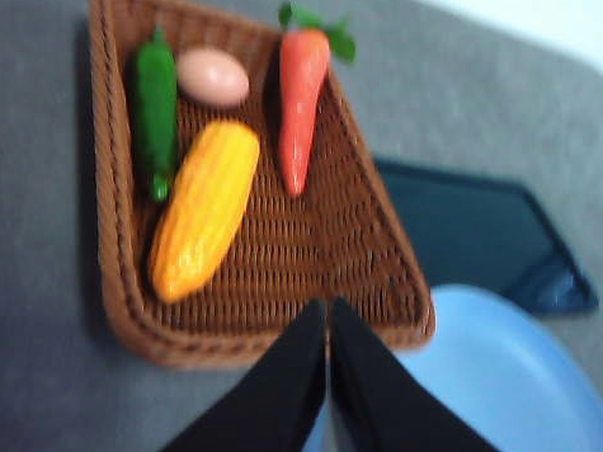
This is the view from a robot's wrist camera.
Select the object farther from the gripper's fingertips: the corn or the basket at (x=295, y=252).
(1) the basket
(2) the corn
-> (1) the basket
are my fingertips left of the carrot?
(1) Yes
(2) No
-> (2) No
Against the green pepper, is the basket at (x=295, y=252) positioned right or left in this shot?
(1) left
(2) right
-> (2) right
Which way does the basket at (x=295, y=252) have to go in the picture to reach the green pepper? Up or down?
(1) down
(2) up
-> (2) up
Are the jaws located right of the small pinkish egg in this frame?
(1) No
(2) Yes
-> (2) Yes
If the gripper were moved 0.41 meters forward, would its fingertips pass beyond the green pepper?
(1) No
(2) Yes
-> (2) Yes
To reach the small pinkish egg in this image, which way should the corn go vertically?
(1) down
(2) up
-> (2) up
